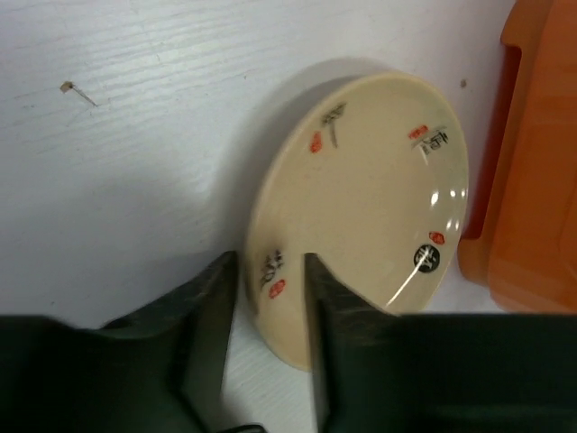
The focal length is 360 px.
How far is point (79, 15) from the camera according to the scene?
9.8 cm

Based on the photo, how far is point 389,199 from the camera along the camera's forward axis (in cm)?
19.5

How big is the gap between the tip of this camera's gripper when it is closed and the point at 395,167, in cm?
8.9

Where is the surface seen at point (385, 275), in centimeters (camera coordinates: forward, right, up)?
(21.2, 6.2, -3.3)

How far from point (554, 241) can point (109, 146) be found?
23.6cm

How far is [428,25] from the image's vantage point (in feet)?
0.581

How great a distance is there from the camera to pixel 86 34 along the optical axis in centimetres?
10.0

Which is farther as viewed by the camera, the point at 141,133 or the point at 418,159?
the point at 418,159

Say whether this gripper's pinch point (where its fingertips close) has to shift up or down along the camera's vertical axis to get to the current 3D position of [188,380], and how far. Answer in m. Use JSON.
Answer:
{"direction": "down", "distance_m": 0.021}

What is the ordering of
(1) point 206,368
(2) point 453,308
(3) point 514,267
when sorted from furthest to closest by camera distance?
1. (2) point 453,308
2. (3) point 514,267
3. (1) point 206,368

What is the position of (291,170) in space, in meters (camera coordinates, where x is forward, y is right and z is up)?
(0.150, 0.004, 0.021)

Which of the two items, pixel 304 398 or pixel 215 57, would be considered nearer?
pixel 215 57

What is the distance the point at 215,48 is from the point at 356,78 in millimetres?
68

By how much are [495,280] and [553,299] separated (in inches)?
1.41

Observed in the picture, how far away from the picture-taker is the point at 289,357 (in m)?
0.167

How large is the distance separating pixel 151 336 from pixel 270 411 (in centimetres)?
15.3

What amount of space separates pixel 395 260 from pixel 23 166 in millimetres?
186

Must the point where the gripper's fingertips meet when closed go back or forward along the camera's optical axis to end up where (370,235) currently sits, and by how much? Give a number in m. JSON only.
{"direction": "forward", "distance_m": 0.045}

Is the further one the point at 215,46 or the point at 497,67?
the point at 497,67

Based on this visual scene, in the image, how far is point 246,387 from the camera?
0.570 ft

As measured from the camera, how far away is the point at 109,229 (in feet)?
0.387

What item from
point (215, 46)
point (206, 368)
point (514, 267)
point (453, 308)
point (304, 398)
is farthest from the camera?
point (453, 308)

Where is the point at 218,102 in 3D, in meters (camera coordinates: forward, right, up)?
(0.127, -0.023, 0.042)

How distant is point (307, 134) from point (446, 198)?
0.374ft

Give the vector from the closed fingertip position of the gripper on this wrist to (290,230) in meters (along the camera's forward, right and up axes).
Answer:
(0.012, 0.009, 0.012)

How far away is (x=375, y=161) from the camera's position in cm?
17.9

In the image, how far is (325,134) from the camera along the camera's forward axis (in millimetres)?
155
